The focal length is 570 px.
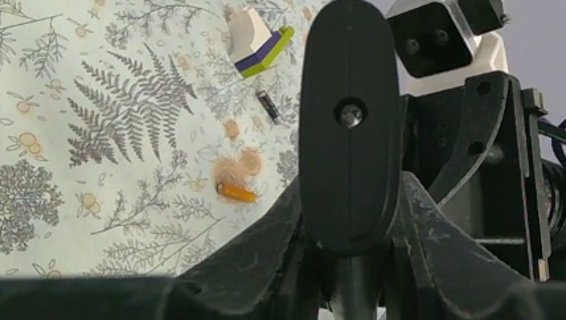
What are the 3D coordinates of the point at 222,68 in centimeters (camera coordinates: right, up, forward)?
(-6.1, 9.8, 61.0)

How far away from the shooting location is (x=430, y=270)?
8.0 centimetres

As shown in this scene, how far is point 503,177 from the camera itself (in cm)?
24.0

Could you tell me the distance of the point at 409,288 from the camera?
0.259 ft

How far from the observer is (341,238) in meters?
0.084

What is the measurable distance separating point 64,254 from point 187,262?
0.355 ft

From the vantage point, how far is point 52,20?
0.464m

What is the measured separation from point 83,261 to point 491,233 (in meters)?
0.298

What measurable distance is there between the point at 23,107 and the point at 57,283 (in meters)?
0.426

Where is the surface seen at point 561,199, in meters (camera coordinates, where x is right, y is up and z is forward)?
(0.151, -0.022, 0.293)

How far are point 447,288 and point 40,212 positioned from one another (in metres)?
0.388

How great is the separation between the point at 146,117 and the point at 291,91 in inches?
9.07

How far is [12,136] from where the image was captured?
1.361 feet

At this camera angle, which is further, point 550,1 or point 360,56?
point 550,1

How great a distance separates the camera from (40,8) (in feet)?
1.504

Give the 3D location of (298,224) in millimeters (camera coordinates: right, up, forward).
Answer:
(3, -11, 102)

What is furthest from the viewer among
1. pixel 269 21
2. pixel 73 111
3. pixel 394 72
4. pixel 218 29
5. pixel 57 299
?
pixel 269 21

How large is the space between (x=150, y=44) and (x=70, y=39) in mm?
80

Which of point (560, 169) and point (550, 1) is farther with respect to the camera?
point (550, 1)

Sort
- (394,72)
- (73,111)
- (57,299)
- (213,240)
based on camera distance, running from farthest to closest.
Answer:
1. (213,240)
2. (73,111)
3. (394,72)
4. (57,299)

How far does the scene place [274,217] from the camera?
109mm

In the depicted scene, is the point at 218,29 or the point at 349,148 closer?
the point at 349,148

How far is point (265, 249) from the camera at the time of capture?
3.64 inches
